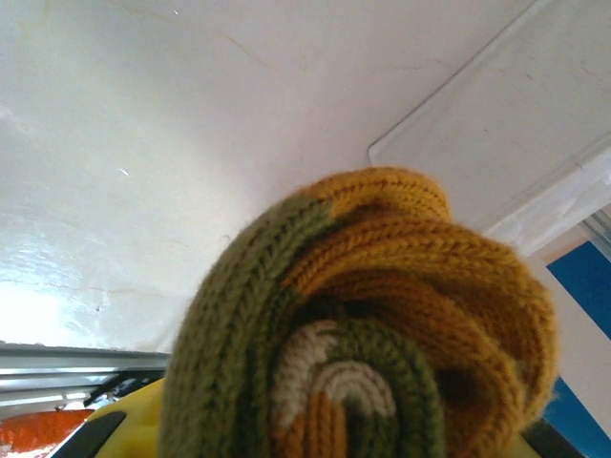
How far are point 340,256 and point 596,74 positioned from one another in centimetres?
24.9

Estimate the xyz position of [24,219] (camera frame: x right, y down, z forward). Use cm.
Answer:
(-14.3, -0.4, 18.9)

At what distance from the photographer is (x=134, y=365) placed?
0.427m

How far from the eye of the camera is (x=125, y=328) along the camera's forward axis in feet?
1.136

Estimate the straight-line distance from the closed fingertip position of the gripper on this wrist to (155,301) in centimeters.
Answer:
27.4

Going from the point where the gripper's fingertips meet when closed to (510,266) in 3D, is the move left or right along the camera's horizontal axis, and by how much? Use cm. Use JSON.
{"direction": "right", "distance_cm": 3.2}

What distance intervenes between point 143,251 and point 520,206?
249 millimetres

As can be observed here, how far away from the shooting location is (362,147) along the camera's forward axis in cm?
29.0

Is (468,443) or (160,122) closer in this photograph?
(468,443)

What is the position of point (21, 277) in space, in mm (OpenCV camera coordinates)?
(-170, 29, 222)

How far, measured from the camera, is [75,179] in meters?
0.184

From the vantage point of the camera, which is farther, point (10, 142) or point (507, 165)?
point (507, 165)

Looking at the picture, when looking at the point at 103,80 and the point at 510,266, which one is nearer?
the point at 510,266

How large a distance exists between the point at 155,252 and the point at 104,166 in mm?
95

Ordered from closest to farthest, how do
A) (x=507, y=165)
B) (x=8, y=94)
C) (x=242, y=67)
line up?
(x=8, y=94) → (x=242, y=67) → (x=507, y=165)

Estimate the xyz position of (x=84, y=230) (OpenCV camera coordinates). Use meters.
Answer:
(-0.128, 0.001, 0.216)

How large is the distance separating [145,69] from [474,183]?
0.667 feet

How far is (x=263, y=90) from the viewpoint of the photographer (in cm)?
19.7

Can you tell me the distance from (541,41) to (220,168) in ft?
0.727

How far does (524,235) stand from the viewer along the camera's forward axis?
1.545 feet

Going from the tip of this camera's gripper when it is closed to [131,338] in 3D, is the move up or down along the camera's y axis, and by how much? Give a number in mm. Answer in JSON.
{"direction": "down", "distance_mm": 74}

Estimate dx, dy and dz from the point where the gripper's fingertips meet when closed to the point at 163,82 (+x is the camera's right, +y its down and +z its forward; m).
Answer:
(-0.065, -0.100, 0.072)

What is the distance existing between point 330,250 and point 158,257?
0.803 feet

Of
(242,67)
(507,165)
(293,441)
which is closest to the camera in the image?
(293,441)

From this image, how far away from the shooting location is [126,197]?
0.211 metres

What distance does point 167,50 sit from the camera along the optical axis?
15.4 centimetres

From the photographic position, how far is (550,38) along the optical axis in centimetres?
23.8
